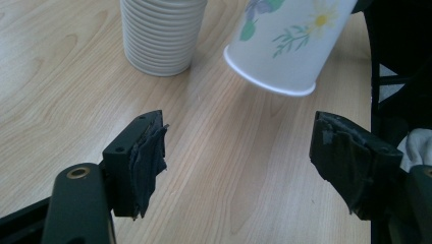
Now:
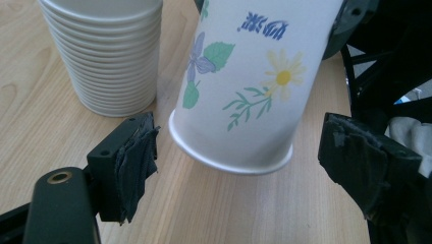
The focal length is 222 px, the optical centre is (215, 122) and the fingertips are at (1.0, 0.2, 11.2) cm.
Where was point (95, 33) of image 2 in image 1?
out of view
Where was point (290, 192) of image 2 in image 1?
[300, 169]
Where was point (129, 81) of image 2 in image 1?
[174, 41]
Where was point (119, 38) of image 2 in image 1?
out of view
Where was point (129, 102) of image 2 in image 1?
[170, 62]
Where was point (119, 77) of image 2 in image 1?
[166, 35]
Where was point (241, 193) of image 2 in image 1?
[255, 160]
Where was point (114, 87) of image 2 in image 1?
[160, 44]
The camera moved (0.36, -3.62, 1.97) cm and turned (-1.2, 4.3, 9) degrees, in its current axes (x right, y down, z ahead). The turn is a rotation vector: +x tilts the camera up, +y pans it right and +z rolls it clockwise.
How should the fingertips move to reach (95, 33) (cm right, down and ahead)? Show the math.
Same point in image 1: out of view, so can't triangulate
Estimated depth ≈ 12.4 cm
Right of the camera = (x - centre x) × depth / focal length = (95 - 215) × 12.4 / 222 = -6.7 cm
Down from the camera = (y - centre y) × depth / focal length = (33 - 122) × 12.4 / 222 = -5.0 cm
From the fingertips = (right, down, depth) - fingertips = (-6.7, -5.0, 12.4) - (1.0, 0.2, 11.2) = (-7.7, -5.2, 1.2) cm
Between the fingers? no
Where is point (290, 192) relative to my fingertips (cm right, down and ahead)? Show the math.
Same point in image 1: (300, 169)
Lens distortion: small
With the camera's turn undone = (300, 169) rotated by (1.2, -4.3, -9) degrees = (287, 151)
Shift in y = 151 - 192 = -41 px
Pixels from centre = 151 - 122 = 29 px
Depth = (focal length × move down - pixels from centre × move ahead) / shift = (222 × (-3.62) - 29 × 1.97) / (-41) = (-803.64 - 57.13) / (-41) = -860.77 / (-41) = 21.0 cm
Right of the camera = (x - centre x) × depth / focal length = (290 - 215) × 21.0 / 222 = 7.1 cm
Down from the camera = (y - centre y) × depth / focal length = (192 - 122) × 21.0 / 222 = 6.6 cm
From the fingertips = (right, down, depth) - fingertips = (7.1, 6.6, 21.0) - (1.0, 0.2, 11.2) = (6.1, 6.4, 9.8) cm
Between the fingers? no
